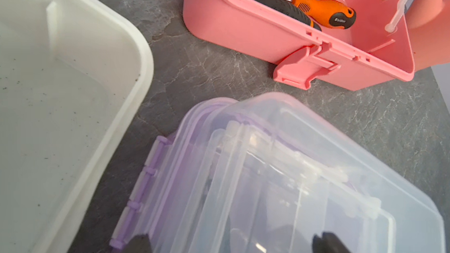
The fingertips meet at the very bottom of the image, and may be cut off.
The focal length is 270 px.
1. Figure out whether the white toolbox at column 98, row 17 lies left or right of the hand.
left
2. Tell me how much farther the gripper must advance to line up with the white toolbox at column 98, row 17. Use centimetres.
about 7.3 cm
